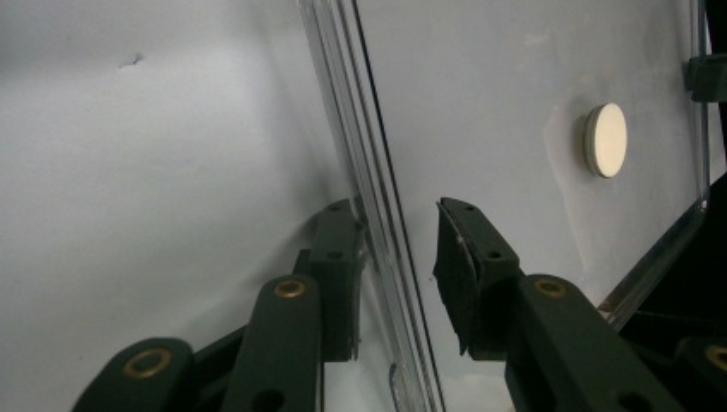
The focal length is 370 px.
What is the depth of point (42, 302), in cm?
7.0
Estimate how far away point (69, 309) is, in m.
0.072
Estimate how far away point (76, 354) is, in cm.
7.3
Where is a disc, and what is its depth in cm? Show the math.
Location: (606, 139)
Endpoints: (605, 105), (605, 177)
Apparent size = 177 - 105 = 72 px
True size: about 3.7 cm
Distance = focal length * true size / apparent size = 370 * 3.7 / 72 = 19.0 cm
